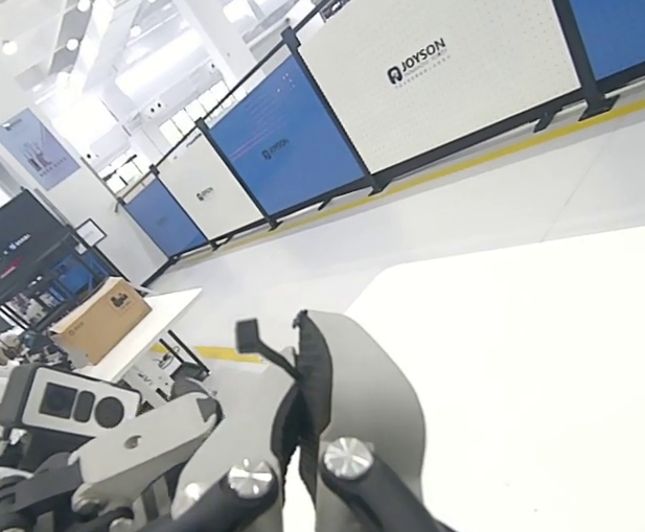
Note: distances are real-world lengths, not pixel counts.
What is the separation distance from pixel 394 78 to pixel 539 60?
774 mm

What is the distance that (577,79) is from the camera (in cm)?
226.8

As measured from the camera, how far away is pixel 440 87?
266.9 centimetres

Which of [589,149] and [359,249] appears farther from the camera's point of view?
[359,249]

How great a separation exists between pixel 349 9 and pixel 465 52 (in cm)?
67.5

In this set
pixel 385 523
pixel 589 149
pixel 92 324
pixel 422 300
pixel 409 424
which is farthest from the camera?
pixel 589 149

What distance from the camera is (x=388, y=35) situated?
2.68 meters

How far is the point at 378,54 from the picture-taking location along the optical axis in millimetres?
2769

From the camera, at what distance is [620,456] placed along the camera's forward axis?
27.6 centimetres

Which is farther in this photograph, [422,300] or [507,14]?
[507,14]

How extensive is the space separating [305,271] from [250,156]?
1.33m

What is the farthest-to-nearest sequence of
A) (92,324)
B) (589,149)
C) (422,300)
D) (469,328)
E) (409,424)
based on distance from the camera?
(589,149), (92,324), (422,300), (469,328), (409,424)

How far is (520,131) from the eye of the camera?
2.67 meters

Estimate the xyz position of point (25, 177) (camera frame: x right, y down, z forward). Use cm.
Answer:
(-243.3, -67.1, 408.9)

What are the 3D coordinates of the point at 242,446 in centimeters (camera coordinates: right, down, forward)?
(-1.7, 4.0, 9.7)

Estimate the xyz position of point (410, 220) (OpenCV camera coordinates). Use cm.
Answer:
(49.3, -22.3, 265.7)

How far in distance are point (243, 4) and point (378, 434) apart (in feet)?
21.62

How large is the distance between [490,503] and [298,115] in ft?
10.82

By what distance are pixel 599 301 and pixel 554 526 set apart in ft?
0.69

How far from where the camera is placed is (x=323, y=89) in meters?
3.12

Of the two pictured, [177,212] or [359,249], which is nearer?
[359,249]

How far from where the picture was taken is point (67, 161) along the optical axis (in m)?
4.37

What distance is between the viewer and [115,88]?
18.964 ft
